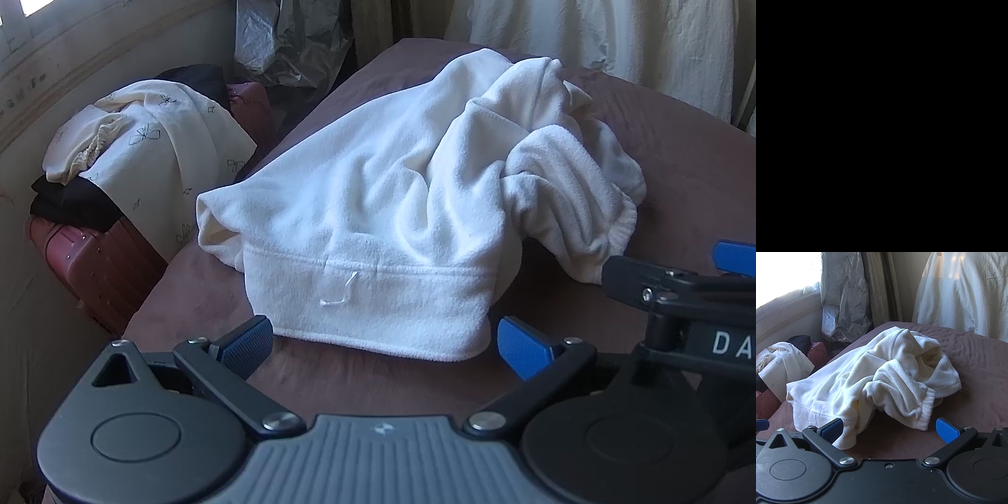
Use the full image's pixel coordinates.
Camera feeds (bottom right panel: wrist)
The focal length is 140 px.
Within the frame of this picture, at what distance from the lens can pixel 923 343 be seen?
0.350m

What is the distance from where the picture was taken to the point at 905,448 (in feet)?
0.820

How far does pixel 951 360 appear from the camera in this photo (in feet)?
1.441

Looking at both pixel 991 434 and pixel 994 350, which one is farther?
pixel 994 350

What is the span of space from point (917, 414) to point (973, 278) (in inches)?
31.96

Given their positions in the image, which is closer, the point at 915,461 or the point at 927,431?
the point at 915,461

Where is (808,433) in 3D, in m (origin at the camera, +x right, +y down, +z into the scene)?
(-0.048, 0.034, 0.080)

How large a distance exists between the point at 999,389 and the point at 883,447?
347 millimetres

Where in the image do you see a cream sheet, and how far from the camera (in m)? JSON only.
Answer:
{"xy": [975, 294], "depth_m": 0.584}

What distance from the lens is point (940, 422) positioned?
11.6cm

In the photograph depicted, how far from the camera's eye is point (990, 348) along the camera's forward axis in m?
0.474

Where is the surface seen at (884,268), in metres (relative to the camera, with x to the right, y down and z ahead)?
(0.004, -0.868, 0.905)

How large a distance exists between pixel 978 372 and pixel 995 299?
57.5 cm

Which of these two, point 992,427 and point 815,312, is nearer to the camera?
point 992,427

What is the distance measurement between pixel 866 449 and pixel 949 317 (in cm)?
85.9

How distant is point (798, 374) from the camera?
469 millimetres

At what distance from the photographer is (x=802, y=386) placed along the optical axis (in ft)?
1.192

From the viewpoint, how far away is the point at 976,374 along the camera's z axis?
1.218 ft
